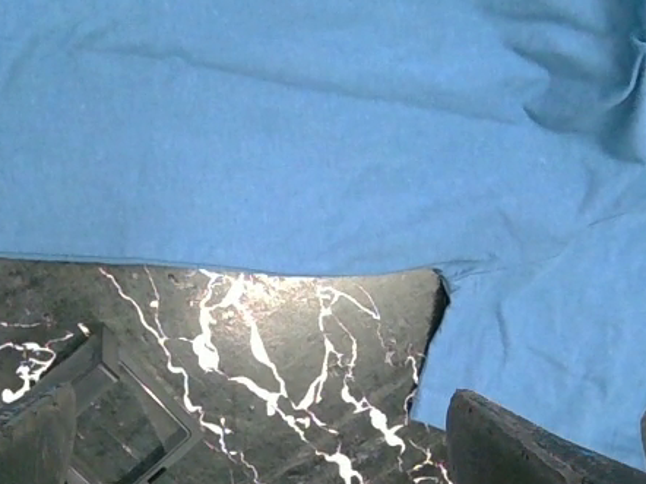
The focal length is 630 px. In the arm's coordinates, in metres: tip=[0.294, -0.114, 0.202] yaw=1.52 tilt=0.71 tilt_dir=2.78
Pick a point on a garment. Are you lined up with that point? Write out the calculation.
Garment: at (504, 127)
Spot straight below the gripper: (171, 290)
Gap right in the picture: about 0.184 m
Gap up in the picture: about 0.084 m
Picture right, in the arm's axes = (cos(yaw), sin(yaw)) = (cos(1.52), sin(1.52)) = (0.051, 0.999)
Picture up, in the arm's axes = (-sin(yaw), cos(yaw)) = (-0.999, 0.051)
Move = gap right * picture right + gap up * picture up = 0.184 * (0.051, 0.999) + 0.084 * (-0.999, 0.051) = (-0.075, 0.188) m
Goal = tip + move = (0.294, -0.114) + (-0.075, 0.188) = (0.219, 0.074) m
Length of the move = sqrt((-0.075)^2 + 0.188^2) = 0.202 m
Lined up (within 0.02 m)? 0.202 >= 0.02, so no
